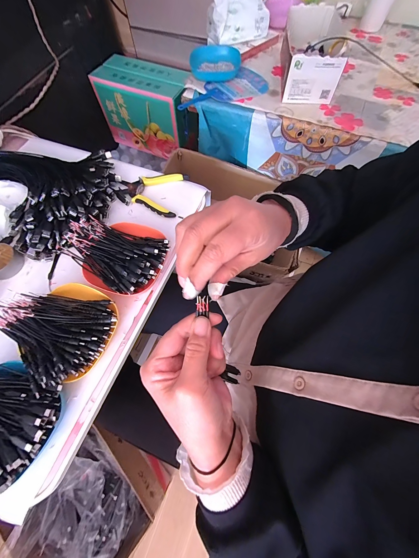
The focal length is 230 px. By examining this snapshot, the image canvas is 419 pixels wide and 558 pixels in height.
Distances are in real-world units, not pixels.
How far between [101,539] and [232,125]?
1054 mm

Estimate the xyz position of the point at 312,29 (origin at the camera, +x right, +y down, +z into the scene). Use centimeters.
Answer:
(29.0, -70.2, 65.0)

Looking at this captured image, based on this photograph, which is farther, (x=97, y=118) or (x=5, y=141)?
(x=97, y=118)

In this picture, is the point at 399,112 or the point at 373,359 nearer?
the point at 373,359

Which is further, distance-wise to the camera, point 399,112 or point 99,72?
point 99,72

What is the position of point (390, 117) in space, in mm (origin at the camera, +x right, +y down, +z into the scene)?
(432, -386, 552)

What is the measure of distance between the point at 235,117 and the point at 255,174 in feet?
0.559

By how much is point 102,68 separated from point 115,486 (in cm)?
124.3

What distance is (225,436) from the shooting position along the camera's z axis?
0.206 metres

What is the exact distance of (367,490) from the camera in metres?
0.159

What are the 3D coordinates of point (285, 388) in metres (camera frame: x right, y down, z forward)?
(0.078, 0.113, 0.238)

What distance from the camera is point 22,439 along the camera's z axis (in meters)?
0.291

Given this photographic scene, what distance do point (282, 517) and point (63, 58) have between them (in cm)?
111.6

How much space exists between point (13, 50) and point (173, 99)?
0.467 m

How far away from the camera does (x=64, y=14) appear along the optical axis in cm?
63.8

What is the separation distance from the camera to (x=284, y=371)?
0.813 feet

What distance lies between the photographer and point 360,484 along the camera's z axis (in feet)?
0.536

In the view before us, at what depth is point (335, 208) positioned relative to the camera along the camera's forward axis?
0.271 meters

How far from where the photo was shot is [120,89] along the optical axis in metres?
0.755

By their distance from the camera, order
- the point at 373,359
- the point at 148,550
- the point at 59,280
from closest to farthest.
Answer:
1. the point at 373,359
2. the point at 59,280
3. the point at 148,550

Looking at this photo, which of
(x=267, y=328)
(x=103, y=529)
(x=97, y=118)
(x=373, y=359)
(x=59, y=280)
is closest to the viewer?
(x=373, y=359)

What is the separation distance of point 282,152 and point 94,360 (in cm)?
66.3

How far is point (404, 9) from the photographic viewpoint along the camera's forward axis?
694 mm
